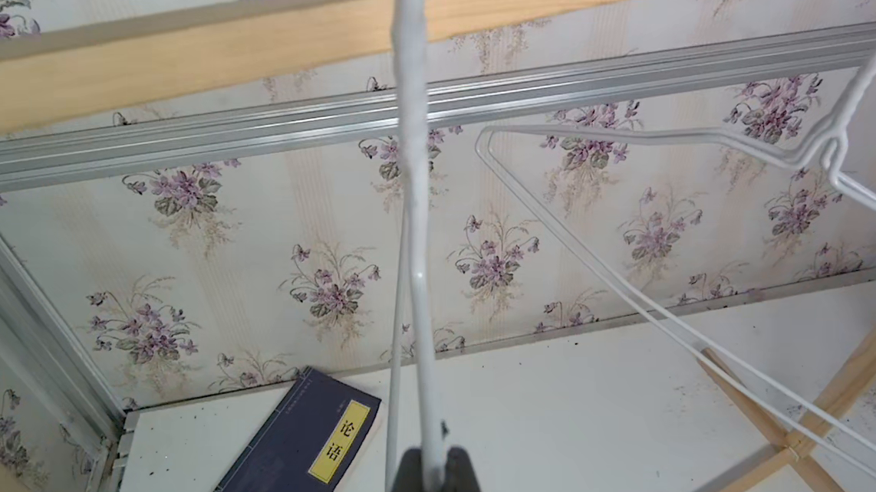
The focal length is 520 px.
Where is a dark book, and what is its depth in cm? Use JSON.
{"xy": [274, 490], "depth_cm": 58.5}
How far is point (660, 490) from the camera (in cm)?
58.2
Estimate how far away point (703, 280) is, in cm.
78.6
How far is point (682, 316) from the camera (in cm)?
75.4
